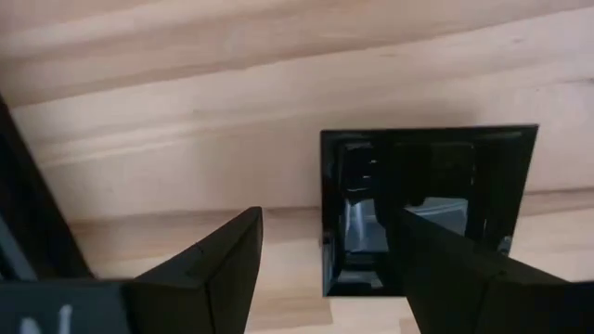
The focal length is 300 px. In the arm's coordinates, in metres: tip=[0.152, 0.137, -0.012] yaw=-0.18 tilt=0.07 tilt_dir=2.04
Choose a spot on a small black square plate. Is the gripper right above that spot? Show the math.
Small black square plate: at (457, 181)
Spot straight below the gripper: (327, 222)
Error right in the image ≈ 0.039 m
Error up in the image ≈ 0.020 m
Image right, in the arm's axes = (cos(yaw), sin(yaw)) = (cos(-0.18), sin(-0.18)) = (0.984, -0.179)
Image up, in the arm's axes = (-sin(yaw), cos(yaw)) = (0.179, 0.984)
Move = error right * image right + error up * image up = 0.039 * (0.984, -0.179) + 0.020 * (0.179, 0.984) = (0.042, 0.013) m
New position = tip + move = (0.152, 0.137) + (0.042, 0.013) = (0.194, 0.150) m
Length of the move = sqrt(0.042^2 + 0.013^2) = 0.044 m
Lined up (within 0.02 m)? 0.044 >= 0.02, so no
